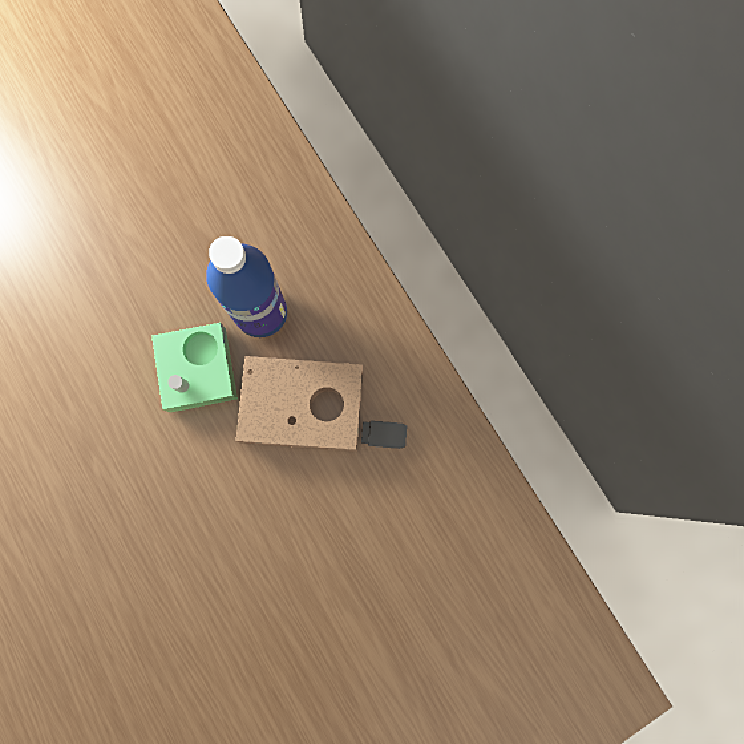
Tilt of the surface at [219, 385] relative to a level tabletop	0 deg
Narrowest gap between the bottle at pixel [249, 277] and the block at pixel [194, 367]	14 mm
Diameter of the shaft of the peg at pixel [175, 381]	15 mm
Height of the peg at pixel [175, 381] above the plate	27 mm
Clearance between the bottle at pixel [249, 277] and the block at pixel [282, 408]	29 mm
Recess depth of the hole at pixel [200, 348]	12 mm
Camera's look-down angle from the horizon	80 deg
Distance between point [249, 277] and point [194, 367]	165 mm
